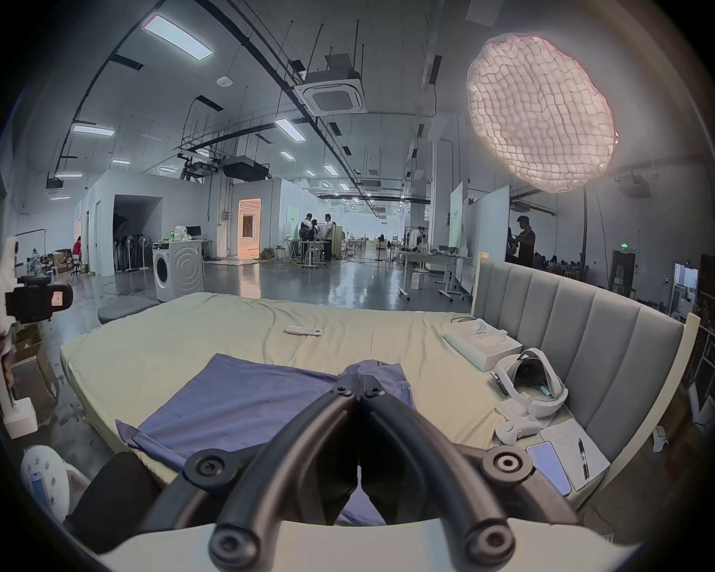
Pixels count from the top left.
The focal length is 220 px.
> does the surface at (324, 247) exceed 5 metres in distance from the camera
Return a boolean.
true
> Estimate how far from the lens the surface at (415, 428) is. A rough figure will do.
Maybe 6 centimetres.
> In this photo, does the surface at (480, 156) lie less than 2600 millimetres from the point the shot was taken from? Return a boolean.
false
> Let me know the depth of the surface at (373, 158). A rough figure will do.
About 695 centimetres.
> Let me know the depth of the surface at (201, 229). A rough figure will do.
I'd say 639 centimetres.
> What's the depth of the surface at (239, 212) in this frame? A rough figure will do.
Roughly 695 centimetres from the viewpoint.
